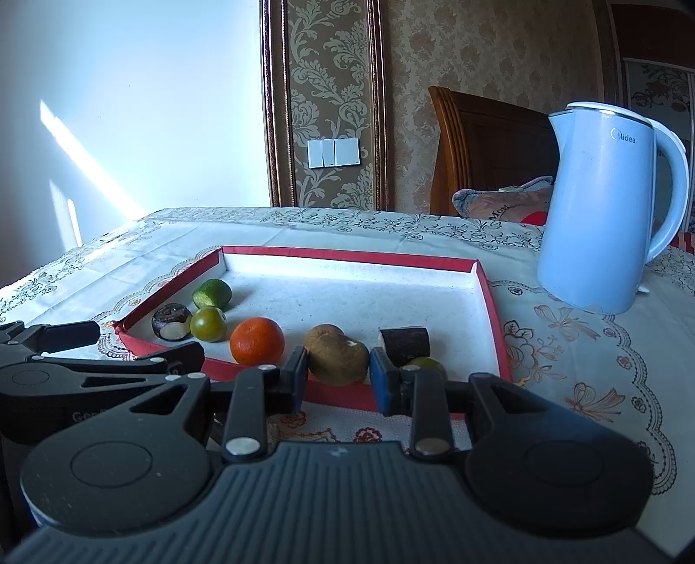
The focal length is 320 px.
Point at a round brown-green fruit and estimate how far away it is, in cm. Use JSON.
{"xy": [208, 324], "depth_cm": 26.8}
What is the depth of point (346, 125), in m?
0.980
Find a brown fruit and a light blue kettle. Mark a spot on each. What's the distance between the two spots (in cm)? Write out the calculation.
Brown fruit: pixel (339, 361), depth: about 13.6 cm
Light blue kettle: pixel (597, 247), depth: about 27.0 cm
Gap across the image: about 29.3 cm
Depth gap = 27.0 - 13.6 = 13.4 cm
Straight-line distance = sqrt(gap across the image^2 + depth gap^2) = sqrt(29.3^2 + 13.4^2) = 32.2 cm
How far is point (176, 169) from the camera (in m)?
0.882
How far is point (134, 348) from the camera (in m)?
0.245
